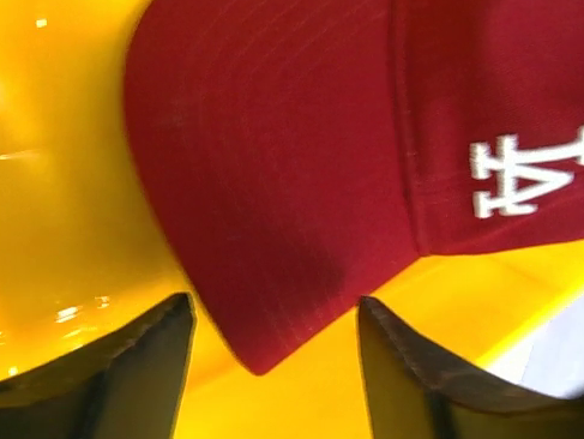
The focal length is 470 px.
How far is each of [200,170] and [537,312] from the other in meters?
0.203

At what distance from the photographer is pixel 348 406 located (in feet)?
0.615

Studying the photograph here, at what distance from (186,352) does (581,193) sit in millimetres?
138

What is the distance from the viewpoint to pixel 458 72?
0.154 m

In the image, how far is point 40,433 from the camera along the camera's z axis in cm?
5.9

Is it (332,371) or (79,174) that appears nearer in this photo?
(79,174)

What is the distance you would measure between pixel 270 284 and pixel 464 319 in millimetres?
127

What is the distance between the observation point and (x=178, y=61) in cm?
13.4

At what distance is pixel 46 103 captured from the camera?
0.120 metres

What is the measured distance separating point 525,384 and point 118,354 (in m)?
0.588

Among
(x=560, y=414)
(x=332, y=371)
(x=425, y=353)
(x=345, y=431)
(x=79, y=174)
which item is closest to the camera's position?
(x=560, y=414)

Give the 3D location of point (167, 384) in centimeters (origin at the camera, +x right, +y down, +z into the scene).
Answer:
(-3.2, 4.2, 11.7)

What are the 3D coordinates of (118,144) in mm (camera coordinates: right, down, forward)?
(-50, -21, 136)

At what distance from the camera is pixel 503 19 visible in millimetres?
146

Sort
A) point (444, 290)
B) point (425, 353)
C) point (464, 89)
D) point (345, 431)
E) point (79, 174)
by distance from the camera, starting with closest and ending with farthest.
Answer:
point (425, 353), point (79, 174), point (464, 89), point (345, 431), point (444, 290)

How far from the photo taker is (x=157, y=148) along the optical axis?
0.139 metres

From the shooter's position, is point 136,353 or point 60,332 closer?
point 136,353

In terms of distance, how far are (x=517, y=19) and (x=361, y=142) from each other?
0.192 ft

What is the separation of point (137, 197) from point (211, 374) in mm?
87

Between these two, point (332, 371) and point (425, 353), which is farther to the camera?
point (332, 371)

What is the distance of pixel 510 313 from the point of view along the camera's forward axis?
245 millimetres

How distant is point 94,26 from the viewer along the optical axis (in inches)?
4.78

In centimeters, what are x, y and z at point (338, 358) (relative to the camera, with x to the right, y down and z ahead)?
(2.1, 6.3, 20.9)
